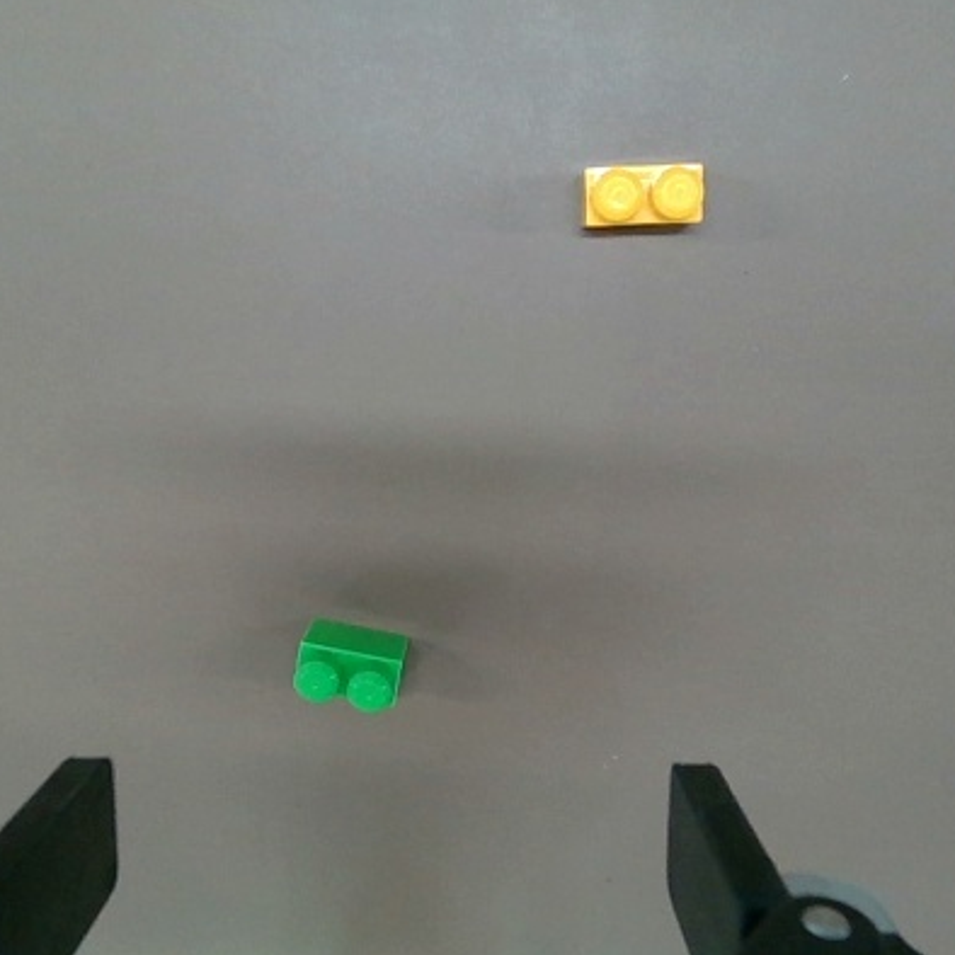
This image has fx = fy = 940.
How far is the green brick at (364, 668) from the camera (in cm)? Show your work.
True size ≈ 6.5 cm
Edge pixels: (296, 654), (403, 677)
Size in the image = √((403 - 296)² + (677 - 654)²) = 109 px
Depth = focal length · true size / size in the image = 940 · 6.5 / 109 = 56.1 cm
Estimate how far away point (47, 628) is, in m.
0.605
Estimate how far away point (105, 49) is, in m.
0.530
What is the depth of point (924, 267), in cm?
53.6
